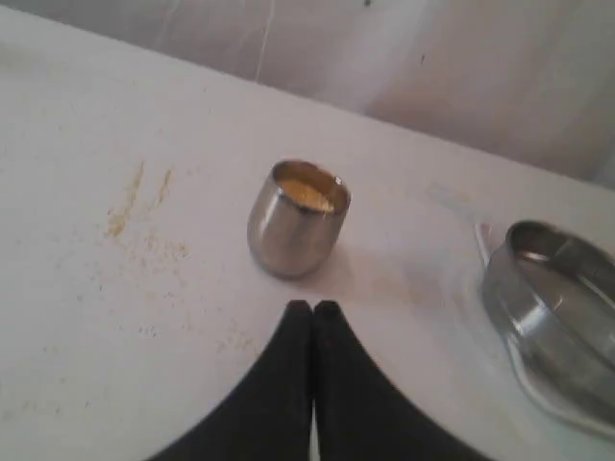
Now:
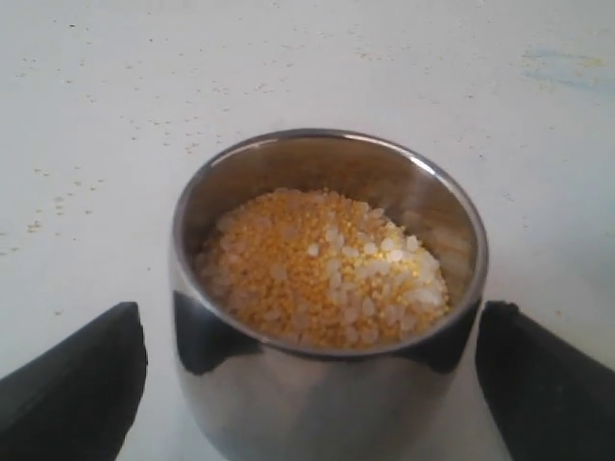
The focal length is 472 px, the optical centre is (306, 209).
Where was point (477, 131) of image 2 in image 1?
[389, 204]
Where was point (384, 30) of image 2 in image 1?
[366, 146]
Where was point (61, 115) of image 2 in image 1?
[199, 134]
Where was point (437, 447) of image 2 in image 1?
[323, 283]
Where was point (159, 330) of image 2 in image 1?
[235, 221]
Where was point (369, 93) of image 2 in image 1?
[345, 172]
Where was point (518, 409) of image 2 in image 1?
on the gripper
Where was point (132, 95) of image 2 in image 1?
[232, 135]
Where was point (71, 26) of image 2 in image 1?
[204, 91]
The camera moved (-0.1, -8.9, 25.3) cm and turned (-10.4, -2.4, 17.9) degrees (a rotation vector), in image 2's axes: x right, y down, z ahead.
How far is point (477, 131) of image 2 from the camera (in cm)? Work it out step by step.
In image 1: (389, 204)
Lens distortion: small
Corrected for the turn = (389, 204) rotated by (10.4, 2.4, -17.9) degrees = (392, 89)
Shift in x = 392 - 477 = -85 px
Pixels from centre = 392 - 306 = 86 px
Depth = (focal length * move right - pixels from centre * move ahead) / shift = (472 * (-0.1) - 86 * 25.3) / (-85) = (-47.2 - 2175.8) / (-85) = -2223 / (-85) = 26.2 cm
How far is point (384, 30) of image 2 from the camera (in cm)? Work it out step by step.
In image 1: (366, 146)
Lens distortion: small
Corrected for the turn = (366, 146) rotated by (10.4, 2.4, -17.9) degrees = (352, 37)
Shift in x = 352 - 384 = -32 px
Pixels from centre = 352 - 306 = 46 px
Depth = (focal length * move right - pixels from centre * move ahead) / shift = (472 * (-0.1) - 46 * 25.3) / (-32) = (-47.2 - 1163.8) / (-32) = -1211 / (-32) = 37.8 cm
